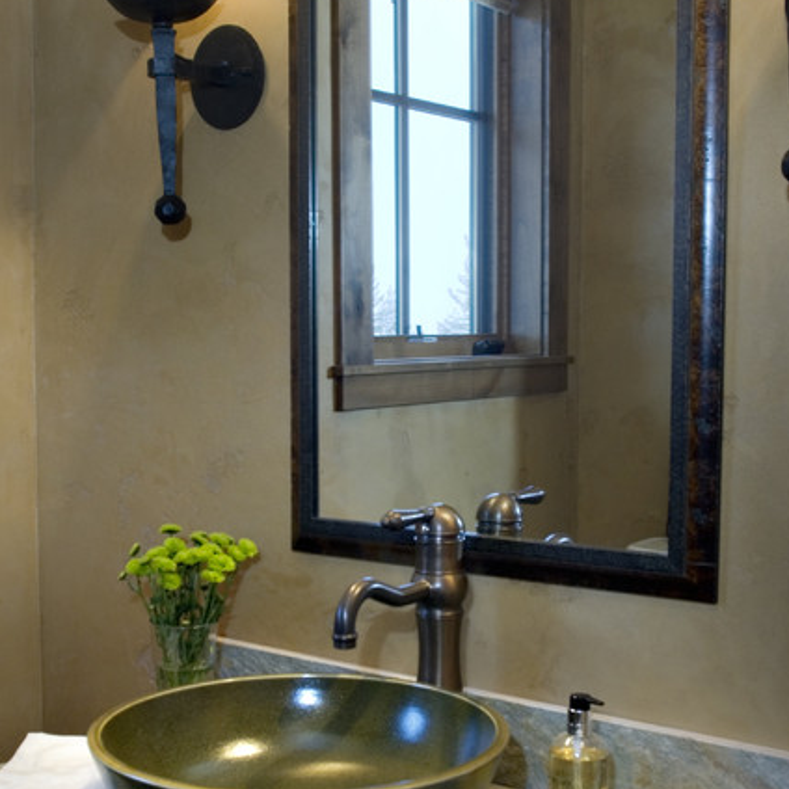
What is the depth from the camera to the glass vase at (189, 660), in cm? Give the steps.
Opposite edges: (155, 656), (218, 656)
Physical size across the line of sight ~ 7.9 cm
Size in pixels = 218 - 155 = 63 px
Focal length ~ 1280 px
Depth = focal length * physical size / size in pixels = 1280 * 7.9 / 63 = 160.5 cm
